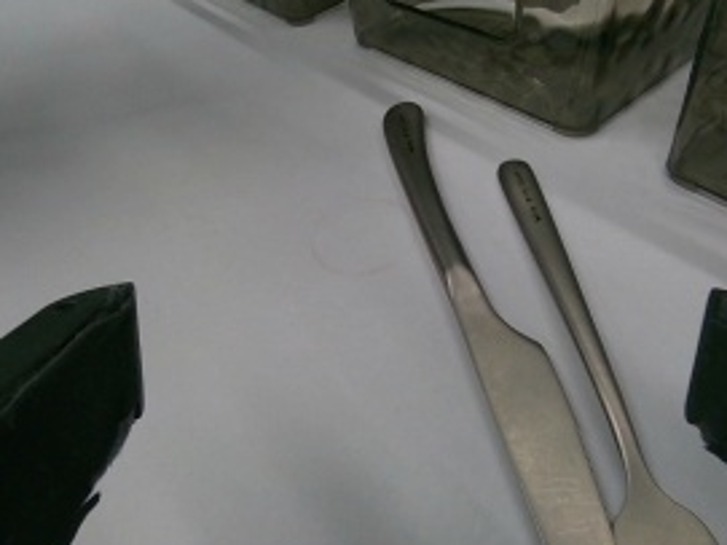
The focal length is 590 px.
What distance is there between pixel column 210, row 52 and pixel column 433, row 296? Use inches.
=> The distance is about 9.2 in.
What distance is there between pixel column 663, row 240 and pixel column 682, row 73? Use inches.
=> The distance is about 4.1 in.
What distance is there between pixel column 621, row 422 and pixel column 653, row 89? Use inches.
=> The distance is about 6.3 in.
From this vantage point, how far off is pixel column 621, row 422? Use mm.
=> Its depth is about 152 mm.
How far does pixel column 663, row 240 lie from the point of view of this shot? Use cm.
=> Maybe 19.2 cm.
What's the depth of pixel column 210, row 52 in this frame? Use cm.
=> Approximately 34.1 cm.
